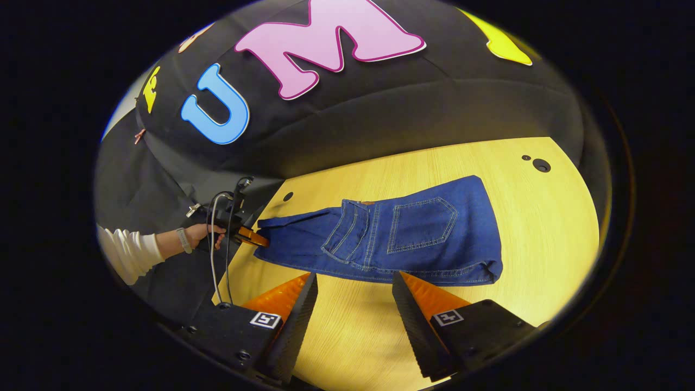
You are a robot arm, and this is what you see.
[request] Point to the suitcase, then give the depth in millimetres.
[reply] I can't see the suitcase here.
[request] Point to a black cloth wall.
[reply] (380, 119)
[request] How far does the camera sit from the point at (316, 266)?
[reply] 355 millimetres
